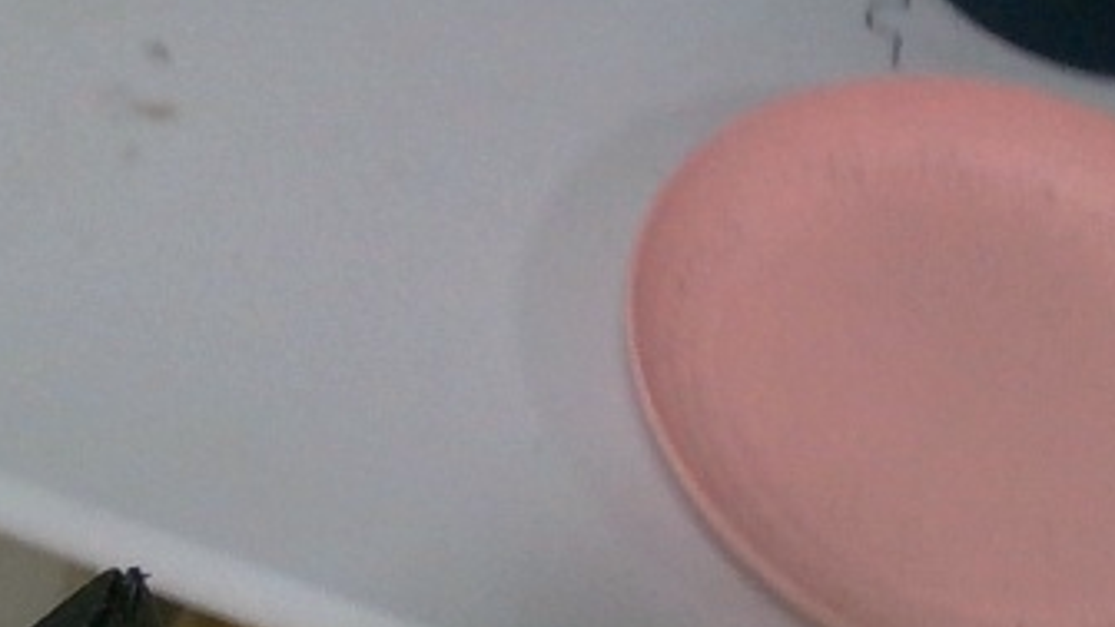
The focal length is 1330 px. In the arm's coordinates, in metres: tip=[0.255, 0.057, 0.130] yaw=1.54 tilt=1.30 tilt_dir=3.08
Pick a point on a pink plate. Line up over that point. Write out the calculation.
Pink plate: at (1017, 379)
Spot straight below the gripper: below the image
Error right in the image ~ 0.159 m
Error up in the image ~ 0.214 m
Image right, in the arm's axes = (cos(yaw), sin(yaw)) = (cos(1.54), sin(1.54)) = (0.031, 1.000)
Image up, in the arm's axes = (-sin(yaw), cos(yaw)) = (-1.000, 0.031)
Move = error right * image right + error up * image up = 0.159 * (0.031, 1.000) + 0.214 * (-1.000, 0.031) = (-0.209, 0.166) m
Target = tip + move = (0.255, 0.057) + (-0.209, 0.166) = (0.046, 0.223) m
Length of the move = sqrt((-0.209)**2 + 0.166**2) = 0.267 m
Lined up before the move (within 0.02 m)? 0.267 >= 0.02, so no
